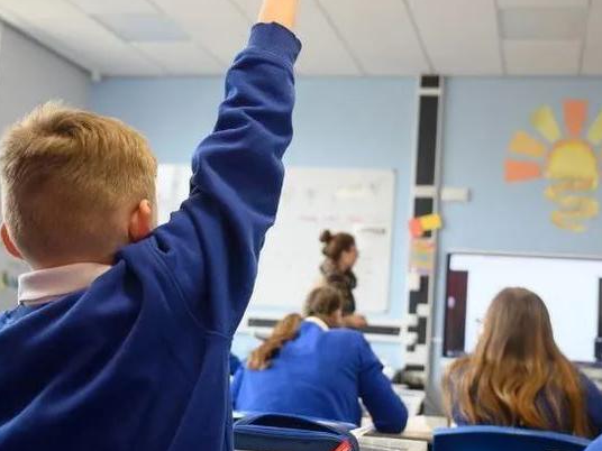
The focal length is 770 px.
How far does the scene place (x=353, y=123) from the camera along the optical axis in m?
5.48

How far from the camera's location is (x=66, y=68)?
5.85 m

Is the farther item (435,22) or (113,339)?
(435,22)

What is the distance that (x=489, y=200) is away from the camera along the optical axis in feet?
16.8

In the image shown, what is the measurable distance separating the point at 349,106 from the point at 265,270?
1319 millimetres

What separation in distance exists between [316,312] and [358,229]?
2.57 m

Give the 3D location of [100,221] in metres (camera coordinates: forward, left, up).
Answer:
(0.86, 0.22, 0.00)

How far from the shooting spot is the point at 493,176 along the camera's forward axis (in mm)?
5146

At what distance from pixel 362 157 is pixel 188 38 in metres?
1.41

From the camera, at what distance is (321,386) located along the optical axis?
255 centimetres

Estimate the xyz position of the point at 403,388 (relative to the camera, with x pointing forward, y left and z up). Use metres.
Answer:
(4.43, -0.60, -0.95)

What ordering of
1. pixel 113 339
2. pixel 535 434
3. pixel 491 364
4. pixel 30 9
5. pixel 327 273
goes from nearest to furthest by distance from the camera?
pixel 113 339 < pixel 535 434 < pixel 491 364 < pixel 327 273 < pixel 30 9

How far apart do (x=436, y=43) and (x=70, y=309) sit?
4.26m

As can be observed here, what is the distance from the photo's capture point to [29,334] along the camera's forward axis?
794 millimetres

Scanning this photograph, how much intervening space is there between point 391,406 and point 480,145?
303 cm

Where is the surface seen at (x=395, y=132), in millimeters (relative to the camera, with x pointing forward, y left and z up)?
(5390, -669, 652)

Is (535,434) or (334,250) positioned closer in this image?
(535,434)

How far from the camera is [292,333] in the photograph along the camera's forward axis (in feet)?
8.74

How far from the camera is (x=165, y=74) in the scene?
19.5ft

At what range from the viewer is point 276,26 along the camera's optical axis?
949mm

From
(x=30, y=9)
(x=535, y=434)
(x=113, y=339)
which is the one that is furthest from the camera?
(x=30, y=9)

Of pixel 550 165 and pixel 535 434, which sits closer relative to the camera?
pixel 535 434

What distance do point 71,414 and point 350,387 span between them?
1.89m
